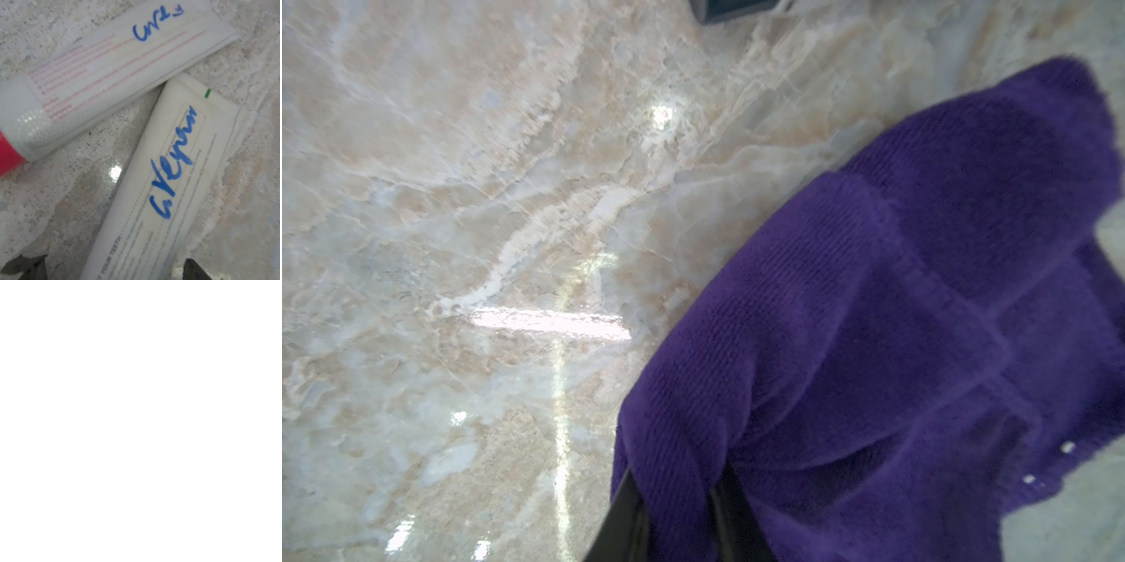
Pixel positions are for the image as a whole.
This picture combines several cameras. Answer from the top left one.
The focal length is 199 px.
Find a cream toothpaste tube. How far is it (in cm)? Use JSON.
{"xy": [155, 195], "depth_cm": 9.7}
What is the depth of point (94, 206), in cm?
10.3
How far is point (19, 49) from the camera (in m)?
0.107
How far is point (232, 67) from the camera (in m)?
0.122
